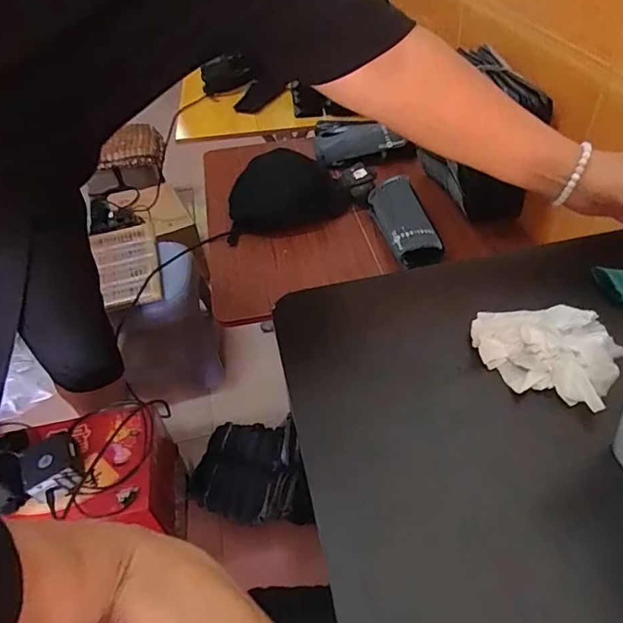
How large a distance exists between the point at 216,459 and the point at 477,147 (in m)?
0.96

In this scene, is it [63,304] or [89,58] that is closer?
[89,58]

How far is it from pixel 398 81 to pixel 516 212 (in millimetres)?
558

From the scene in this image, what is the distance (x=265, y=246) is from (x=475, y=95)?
0.54m

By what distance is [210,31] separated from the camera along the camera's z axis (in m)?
0.47

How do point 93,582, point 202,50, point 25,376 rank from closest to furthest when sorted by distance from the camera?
point 93,582, point 202,50, point 25,376

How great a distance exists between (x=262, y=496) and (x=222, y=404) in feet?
0.99

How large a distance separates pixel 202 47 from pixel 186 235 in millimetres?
1169

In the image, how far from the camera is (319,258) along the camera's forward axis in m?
0.94

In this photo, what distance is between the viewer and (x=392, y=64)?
463 millimetres

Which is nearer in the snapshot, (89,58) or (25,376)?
(89,58)

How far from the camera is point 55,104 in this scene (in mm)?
527

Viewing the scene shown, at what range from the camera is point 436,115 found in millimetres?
488

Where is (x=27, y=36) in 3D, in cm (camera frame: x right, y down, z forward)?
(-23.5, -22.9, 41.9)

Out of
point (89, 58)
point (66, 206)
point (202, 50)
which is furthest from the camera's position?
point (66, 206)

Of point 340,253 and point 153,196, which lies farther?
point 153,196

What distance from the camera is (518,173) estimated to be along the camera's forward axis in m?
0.49

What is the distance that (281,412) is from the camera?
1.30 meters

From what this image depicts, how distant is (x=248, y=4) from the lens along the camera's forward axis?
501mm

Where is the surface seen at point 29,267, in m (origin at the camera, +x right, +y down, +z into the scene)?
(-0.455, -0.072, 0.818)

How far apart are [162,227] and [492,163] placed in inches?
52.84

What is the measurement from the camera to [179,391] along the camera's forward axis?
54.48 inches

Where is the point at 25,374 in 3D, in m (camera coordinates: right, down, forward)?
(-0.702, 0.154, 1.248)
